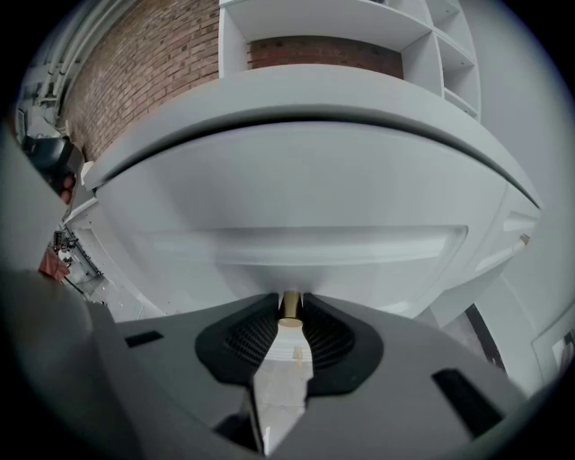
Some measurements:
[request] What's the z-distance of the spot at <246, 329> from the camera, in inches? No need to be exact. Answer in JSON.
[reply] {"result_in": 3}
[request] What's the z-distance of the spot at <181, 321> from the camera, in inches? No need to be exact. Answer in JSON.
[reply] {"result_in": 2}
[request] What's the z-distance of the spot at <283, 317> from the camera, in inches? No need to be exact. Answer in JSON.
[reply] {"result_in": 4}
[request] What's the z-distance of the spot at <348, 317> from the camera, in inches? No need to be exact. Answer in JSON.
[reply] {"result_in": 3}
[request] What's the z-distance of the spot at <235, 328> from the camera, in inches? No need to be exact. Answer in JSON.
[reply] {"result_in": 2}
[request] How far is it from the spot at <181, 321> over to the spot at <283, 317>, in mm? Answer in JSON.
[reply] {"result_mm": 71}
